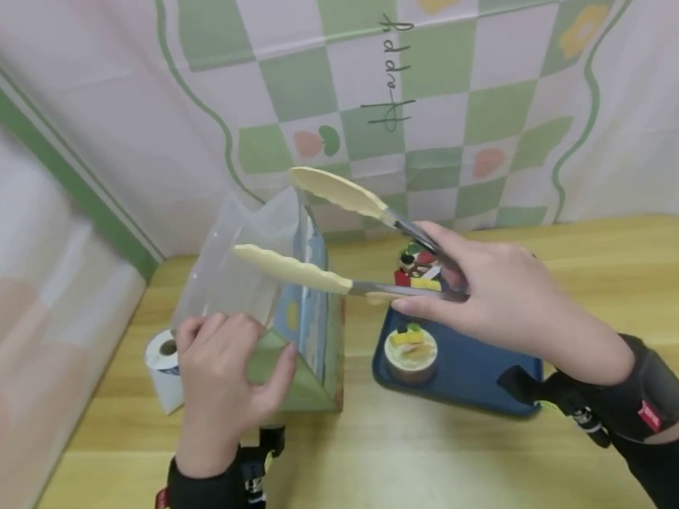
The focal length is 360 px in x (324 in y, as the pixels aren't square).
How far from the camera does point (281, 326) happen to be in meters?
0.309

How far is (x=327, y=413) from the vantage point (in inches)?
19.39

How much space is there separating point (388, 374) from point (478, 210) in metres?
0.358

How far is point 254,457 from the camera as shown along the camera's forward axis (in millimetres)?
316

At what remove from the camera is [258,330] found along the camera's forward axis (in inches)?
11.20

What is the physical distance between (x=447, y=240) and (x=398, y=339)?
0.234m

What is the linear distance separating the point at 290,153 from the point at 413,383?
40.8 cm

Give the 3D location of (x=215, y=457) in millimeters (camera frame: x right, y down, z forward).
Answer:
(-97, 176, 282)

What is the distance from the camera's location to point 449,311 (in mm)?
259

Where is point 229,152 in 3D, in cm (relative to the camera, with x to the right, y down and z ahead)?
(-16.6, -17.1, 54.6)

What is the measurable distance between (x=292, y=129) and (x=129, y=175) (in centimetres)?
30.0

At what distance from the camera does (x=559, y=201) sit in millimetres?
622

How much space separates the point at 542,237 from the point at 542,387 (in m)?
0.452

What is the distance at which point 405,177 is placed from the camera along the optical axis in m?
0.583

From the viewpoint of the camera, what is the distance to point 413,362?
451 mm

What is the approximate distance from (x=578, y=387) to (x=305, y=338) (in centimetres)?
22.7

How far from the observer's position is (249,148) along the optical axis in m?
0.539

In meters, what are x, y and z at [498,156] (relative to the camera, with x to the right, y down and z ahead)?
(0.241, -0.165, 0.548)
